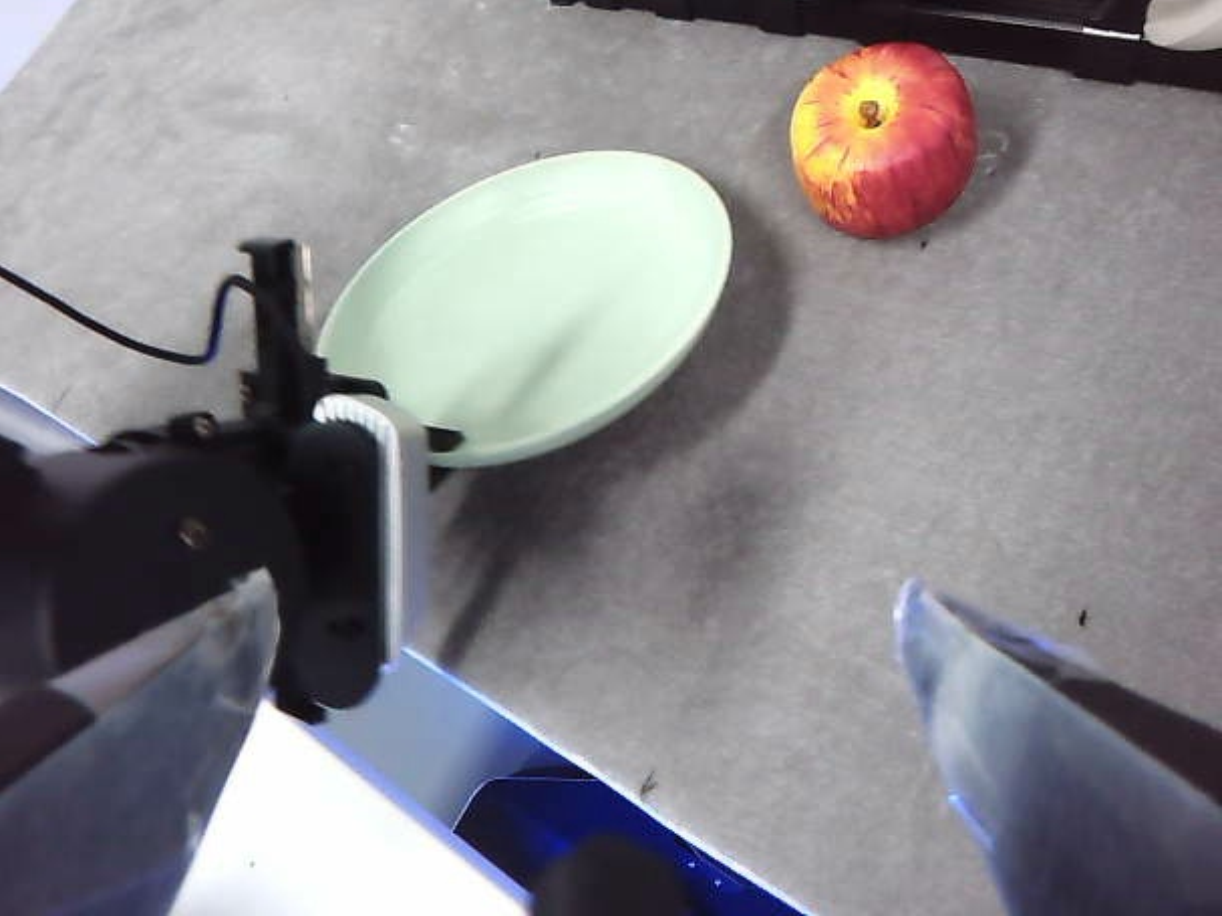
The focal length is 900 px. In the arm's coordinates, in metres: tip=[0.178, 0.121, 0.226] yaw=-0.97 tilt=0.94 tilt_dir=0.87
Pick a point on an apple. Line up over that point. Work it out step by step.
Apple: pixel (880, 135)
Spot straight below the gripper: (798, 805)
Gap right in the image ≈ 0.064 m
Gap up in the image ≈ 0.224 m
Image right, in the arm's axes = (cos(yaw), sin(yaw)) = (cos(-0.97), sin(-0.97)) = (0.565, -0.825)
Image up, in the arm's axes = (-sin(yaw), cos(yaw)) = (0.825, 0.565)
Move = gap right × image right + gap up × image up = 0.064 × (0.565, -0.825) + 0.224 × (0.825, 0.565) = (0.221, 0.074) m
Target = tip + move = (0.178, 0.121) + (0.221, 0.074) = (0.399, 0.195) m
Length of the move = √(0.221² + 0.074²) = 0.233 m
Lined up to begin with (within 0.02 m)? 0.233 ≥ 0.02, so no
